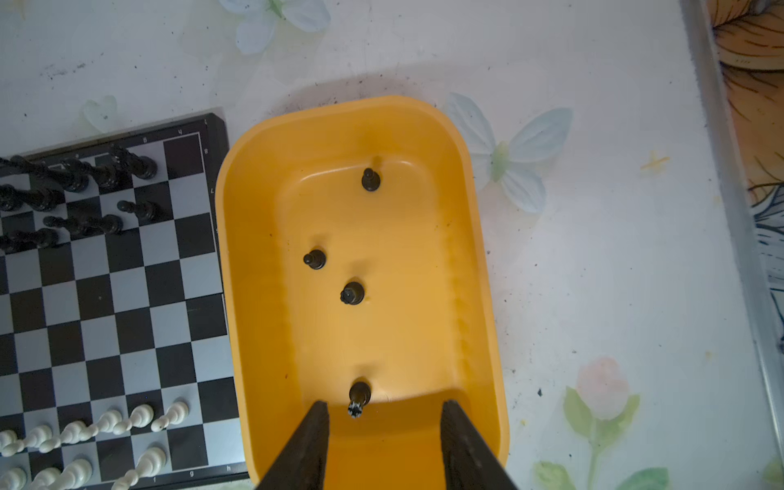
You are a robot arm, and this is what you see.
### For someone facing the lens head-on, which arm, left or right, would have to reach across their body to touch the black pawn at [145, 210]?
left

### Which direction, right or left, in the camera's frame, would you tell someone to slide the black pawn so it sits level with the gripper side to side?
right

### If the black plastic chessman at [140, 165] switched sides relative to the gripper, would it end up on the camera's left?
no

